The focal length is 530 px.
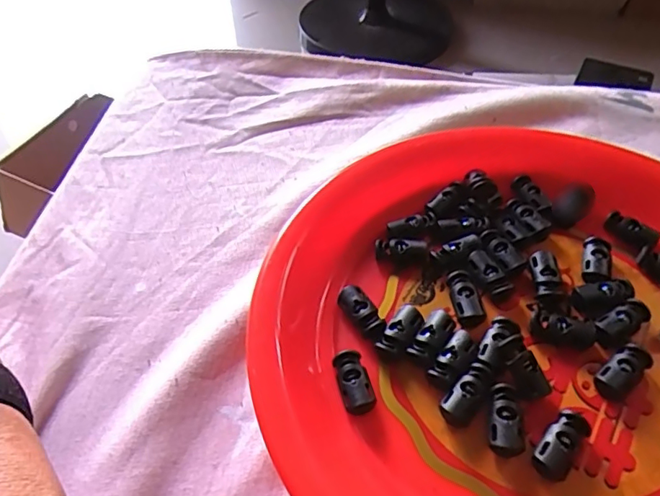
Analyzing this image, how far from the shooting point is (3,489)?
0.158 m

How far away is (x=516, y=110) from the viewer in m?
0.354

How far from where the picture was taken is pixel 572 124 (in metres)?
0.350

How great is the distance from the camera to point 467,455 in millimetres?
217

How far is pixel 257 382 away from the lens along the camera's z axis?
0.220m

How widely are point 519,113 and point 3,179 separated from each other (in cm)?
76.3

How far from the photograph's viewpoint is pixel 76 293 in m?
0.271

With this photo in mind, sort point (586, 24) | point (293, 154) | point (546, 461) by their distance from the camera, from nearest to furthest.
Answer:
point (546, 461) < point (293, 154) < point (586, 24)

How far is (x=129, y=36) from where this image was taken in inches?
26.94

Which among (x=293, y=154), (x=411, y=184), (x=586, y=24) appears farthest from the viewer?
(x=586, y=24)

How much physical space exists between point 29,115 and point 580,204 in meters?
1.133

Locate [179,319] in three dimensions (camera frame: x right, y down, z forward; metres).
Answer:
(-0.076, 0.036, 0.265)

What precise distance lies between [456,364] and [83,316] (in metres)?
0.182

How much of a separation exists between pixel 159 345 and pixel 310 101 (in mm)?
203

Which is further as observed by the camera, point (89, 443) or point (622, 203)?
point (622, 203)

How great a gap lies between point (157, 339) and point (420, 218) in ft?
0.500

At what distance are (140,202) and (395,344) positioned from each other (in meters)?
0.175

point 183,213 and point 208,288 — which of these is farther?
point 183,213

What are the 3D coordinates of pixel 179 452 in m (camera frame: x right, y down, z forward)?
(-0.064, 0.086, 0.222)

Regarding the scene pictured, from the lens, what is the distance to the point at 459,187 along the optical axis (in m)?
0.308

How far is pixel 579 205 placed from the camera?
29.8 cm

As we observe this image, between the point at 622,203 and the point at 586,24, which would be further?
the point at 586,24

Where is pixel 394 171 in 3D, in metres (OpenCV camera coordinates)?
(0.037, -0.044, 0.304)
